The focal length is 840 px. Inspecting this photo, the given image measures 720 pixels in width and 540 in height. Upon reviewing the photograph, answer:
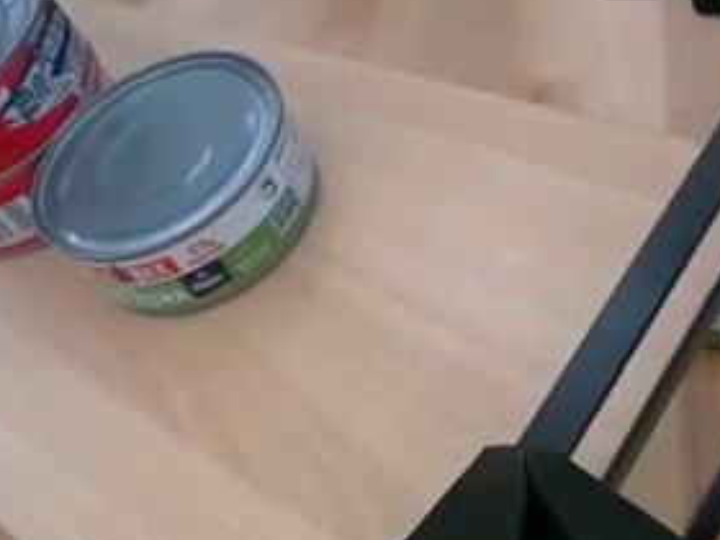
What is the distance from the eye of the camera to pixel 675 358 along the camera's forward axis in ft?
0.665

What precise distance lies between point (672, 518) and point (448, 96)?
192 mm

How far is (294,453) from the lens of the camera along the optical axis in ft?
0.744

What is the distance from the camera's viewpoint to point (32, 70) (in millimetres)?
286

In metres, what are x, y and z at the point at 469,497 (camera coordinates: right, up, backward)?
(0.012, -0.024, -0.086)

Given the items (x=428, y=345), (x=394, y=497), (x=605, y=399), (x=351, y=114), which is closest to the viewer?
(x=605, y=399)

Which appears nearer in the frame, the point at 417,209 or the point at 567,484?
the point at 567,484

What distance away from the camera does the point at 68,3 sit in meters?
0.427

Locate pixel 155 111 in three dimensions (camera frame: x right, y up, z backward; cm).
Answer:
(-6.6, 5.1, -28.5)

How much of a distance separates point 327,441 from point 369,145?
107 millimetres

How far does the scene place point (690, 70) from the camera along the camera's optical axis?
1.549 feet

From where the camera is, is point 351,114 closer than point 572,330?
No

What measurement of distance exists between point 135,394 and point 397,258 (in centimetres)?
9.1

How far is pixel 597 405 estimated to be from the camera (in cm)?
17.3

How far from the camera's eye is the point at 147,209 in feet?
0.840

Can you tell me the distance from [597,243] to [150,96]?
0.157 m

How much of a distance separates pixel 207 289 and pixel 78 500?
7.2cm

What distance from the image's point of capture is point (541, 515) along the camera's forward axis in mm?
83

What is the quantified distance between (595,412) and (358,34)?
0.470m

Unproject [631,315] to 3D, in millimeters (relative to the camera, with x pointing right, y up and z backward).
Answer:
(61, -10, -182)

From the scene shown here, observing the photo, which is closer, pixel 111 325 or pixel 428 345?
pixel 428 345

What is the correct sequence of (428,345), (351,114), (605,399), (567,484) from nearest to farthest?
(567,484), (605,399), (428,345), (351,114)

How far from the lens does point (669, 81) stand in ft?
1.549
